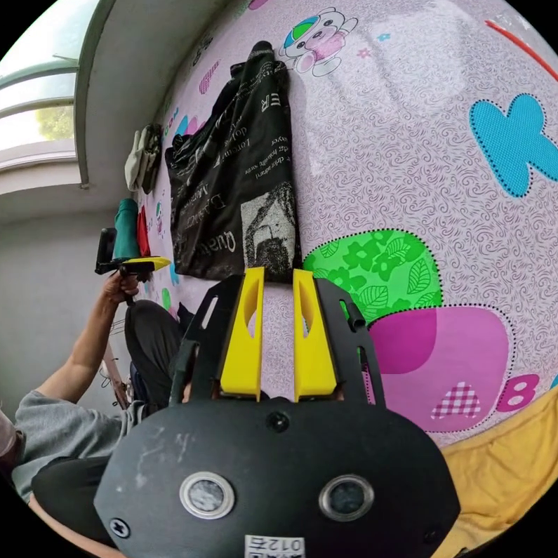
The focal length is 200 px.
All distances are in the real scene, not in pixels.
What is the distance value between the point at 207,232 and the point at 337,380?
32.5cm

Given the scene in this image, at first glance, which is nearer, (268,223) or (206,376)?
(206,376)

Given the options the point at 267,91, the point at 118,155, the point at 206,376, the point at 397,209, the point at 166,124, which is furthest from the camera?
the point at 118,155

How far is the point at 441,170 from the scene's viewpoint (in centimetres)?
10.8

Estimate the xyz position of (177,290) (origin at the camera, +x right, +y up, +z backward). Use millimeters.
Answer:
(-326, -39, -583)

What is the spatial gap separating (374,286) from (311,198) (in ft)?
0.36

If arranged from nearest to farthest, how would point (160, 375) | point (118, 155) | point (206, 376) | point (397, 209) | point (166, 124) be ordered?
point (206, 376) < point (397, 209) < point (160, 375) < point (166, 124) < point (118, 155)

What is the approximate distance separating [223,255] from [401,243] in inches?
9.91

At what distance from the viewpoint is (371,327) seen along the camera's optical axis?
0.574 ft

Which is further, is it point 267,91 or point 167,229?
point 167,229

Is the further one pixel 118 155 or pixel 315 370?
pixel 118 155

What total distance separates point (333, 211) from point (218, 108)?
0.31 m

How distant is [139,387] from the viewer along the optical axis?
0.97 meters

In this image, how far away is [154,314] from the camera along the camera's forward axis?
539 mm

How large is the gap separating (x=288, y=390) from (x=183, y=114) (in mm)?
772

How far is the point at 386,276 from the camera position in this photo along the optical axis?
0.523 feet

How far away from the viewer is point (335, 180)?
17.5cm

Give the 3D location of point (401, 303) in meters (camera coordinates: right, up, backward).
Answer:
(0.107, -0.022, -0.152)

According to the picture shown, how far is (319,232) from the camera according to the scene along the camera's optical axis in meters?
0.20

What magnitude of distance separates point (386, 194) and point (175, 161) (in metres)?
0.49

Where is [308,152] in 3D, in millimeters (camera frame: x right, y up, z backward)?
(33, 139, -190)

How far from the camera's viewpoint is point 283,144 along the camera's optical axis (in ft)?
0.64

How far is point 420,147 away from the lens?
114 mm
